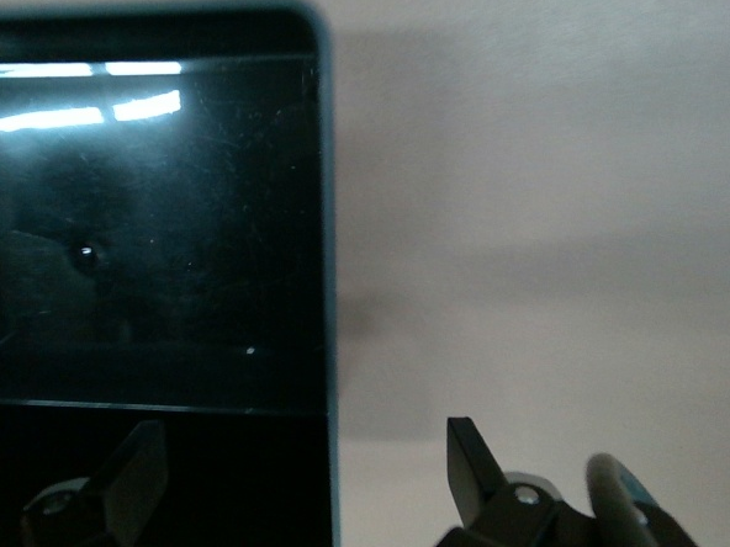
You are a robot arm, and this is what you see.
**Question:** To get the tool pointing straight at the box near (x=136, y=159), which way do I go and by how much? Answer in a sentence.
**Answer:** The planar move that aligns the end effector with the box is 3.9 in to the left and 3.9 in up.

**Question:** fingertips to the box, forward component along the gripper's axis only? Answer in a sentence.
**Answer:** Moving straight along its axis, the tool tip reaches the level of the box after 4.3 in.

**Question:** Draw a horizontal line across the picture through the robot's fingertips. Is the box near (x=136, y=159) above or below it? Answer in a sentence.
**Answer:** In the picture, the box near (x=136, y=159) is above the robot's fingertips.

